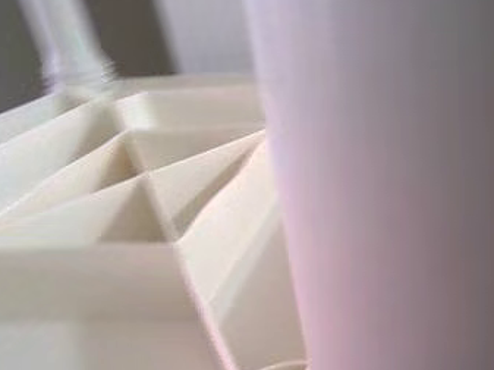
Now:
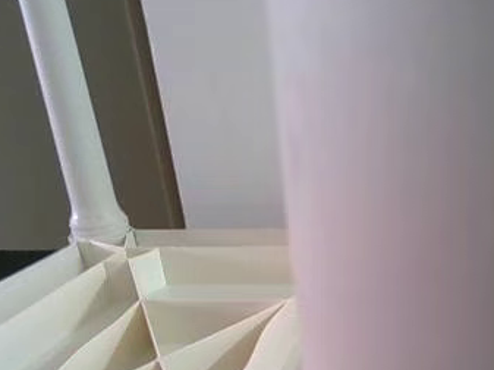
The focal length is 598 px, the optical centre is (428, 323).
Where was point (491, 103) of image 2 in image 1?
out of view
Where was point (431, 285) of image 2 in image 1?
out of view
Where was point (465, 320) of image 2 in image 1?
out of view
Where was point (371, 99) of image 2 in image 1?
out of view
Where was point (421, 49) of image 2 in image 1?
out of view
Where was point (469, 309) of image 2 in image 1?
out of view
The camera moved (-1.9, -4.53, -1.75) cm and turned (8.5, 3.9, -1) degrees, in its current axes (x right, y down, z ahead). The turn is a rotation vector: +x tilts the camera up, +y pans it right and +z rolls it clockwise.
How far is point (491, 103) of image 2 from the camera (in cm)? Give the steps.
Match in image 1: out of view, so can't triangulate
Depth by eye ~ 4.1 cm
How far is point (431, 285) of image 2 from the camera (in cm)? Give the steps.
Match in image 1: out of view, so can't triangulate
Depth by eye ~ 4.7 cm
